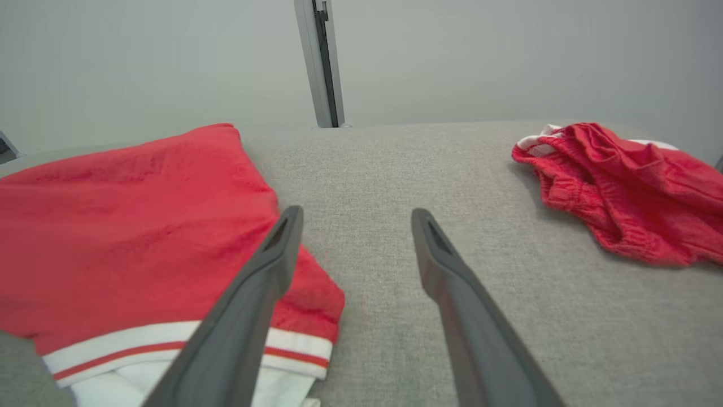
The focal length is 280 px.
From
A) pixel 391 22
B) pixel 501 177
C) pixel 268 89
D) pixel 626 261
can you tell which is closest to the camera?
pixel 626 261

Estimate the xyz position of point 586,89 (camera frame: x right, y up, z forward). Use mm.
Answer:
(498, 243, 588)

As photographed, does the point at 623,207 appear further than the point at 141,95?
No

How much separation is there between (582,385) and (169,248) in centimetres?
23.6

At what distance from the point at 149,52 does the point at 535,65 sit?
85.7 centimetres

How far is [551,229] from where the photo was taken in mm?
196

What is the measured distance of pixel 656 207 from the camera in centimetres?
16.7

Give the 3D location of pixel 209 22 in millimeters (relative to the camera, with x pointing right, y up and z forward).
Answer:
(-317, 377, 576)

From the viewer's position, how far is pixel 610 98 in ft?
1.942

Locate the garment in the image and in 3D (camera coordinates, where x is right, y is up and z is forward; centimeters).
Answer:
[130,226], at (-16.1, -1.9, 19.2)

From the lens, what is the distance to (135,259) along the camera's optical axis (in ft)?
0.548

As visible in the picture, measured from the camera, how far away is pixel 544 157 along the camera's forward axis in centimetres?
23.7

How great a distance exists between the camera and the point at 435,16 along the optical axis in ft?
1.796

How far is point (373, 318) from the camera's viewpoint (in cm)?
15.6

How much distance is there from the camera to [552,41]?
0.546 m

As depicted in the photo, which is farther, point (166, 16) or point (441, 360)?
point (166, 16)

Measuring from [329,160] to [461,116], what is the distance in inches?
18.62

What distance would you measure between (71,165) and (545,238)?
370 mm
